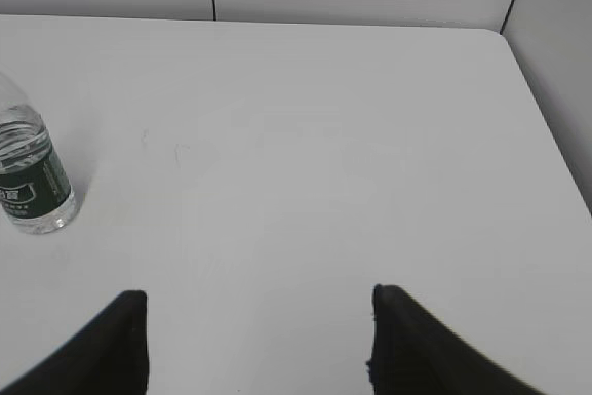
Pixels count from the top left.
- Which way does the bottle at (7,140) travel if it's shoved inward, toward the photo's middle, right or left?
- right
- Where would the bottle at (7,140) land, bottom or top, once the image is given a quarter-turn counterclockwise?
- bottom
